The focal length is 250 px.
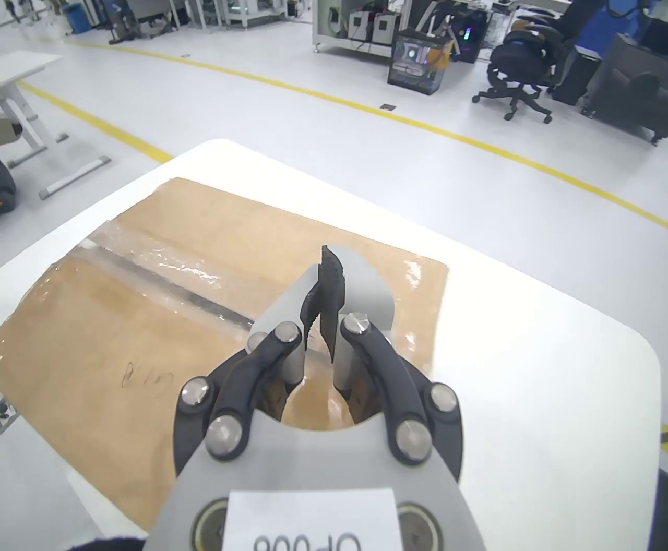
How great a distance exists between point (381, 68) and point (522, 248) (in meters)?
2.519

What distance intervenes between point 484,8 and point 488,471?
12.414 feet

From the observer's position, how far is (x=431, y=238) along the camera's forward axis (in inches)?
17.53

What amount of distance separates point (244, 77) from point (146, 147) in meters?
1.350

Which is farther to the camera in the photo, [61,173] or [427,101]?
[427,101]

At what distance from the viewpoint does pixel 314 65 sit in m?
2.631

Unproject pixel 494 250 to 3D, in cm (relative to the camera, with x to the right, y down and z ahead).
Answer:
(86.0, -7.7, 122.3)

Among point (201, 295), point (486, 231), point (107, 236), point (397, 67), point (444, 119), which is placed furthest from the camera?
point (397, 67)

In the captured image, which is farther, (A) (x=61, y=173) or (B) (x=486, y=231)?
(A) (x=61, y=173)

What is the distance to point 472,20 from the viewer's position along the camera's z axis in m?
2.488

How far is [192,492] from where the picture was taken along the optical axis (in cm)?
4.8

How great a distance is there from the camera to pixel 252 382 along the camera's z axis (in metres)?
0.070

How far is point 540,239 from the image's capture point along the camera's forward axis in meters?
1.270

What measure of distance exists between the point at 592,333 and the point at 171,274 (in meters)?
0.552

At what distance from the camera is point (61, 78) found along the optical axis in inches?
105.32

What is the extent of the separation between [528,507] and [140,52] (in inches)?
193.07

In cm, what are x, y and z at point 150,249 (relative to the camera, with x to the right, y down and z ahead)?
(-15.7, -1.4, 22.4)

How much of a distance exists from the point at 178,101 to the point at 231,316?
2747 mm

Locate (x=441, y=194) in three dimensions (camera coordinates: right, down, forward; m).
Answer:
(0.691, -0.417, 1.456)

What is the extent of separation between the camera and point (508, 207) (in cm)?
140.2

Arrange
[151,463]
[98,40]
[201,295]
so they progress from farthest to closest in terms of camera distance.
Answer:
[98,40], [201,295], [151,463]

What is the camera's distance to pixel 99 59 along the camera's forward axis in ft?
9.805

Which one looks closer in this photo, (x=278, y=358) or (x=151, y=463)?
(x=278, y=358)
